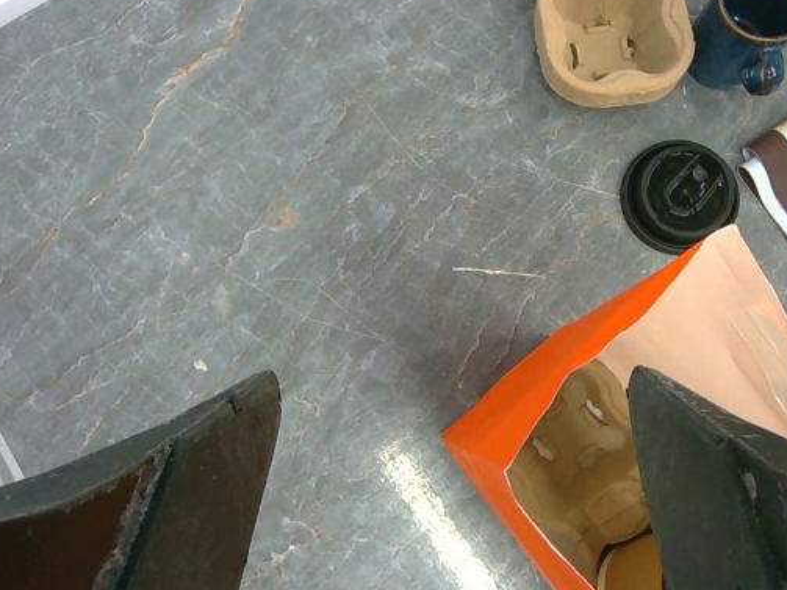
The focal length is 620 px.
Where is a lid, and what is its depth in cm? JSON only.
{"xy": [678, 185], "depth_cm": 45.8}
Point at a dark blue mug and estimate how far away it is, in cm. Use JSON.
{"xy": [758, 8], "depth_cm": 44.2}
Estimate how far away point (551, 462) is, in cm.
43.9
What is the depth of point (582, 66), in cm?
46.6
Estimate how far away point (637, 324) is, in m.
0.195
